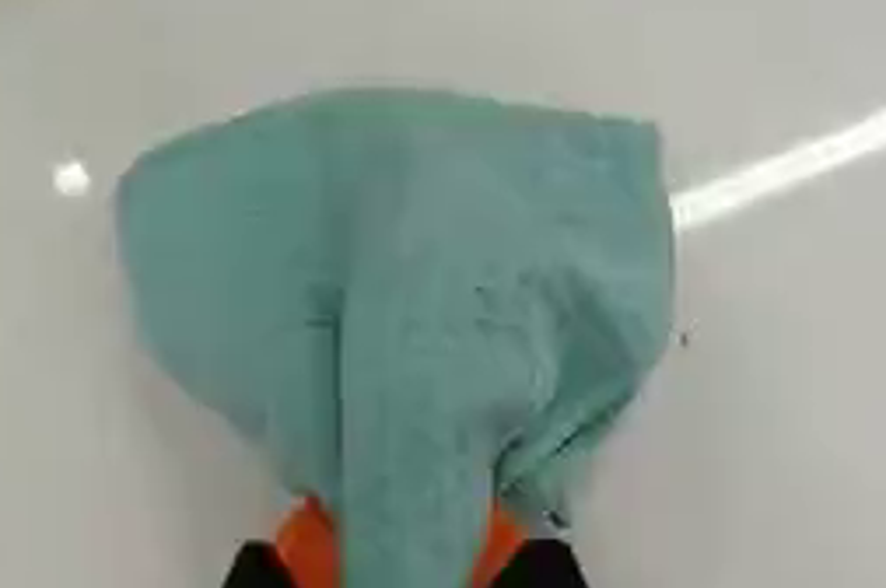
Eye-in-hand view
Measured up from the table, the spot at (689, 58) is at 0.0 inches.
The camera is 9.0 inches above the table.
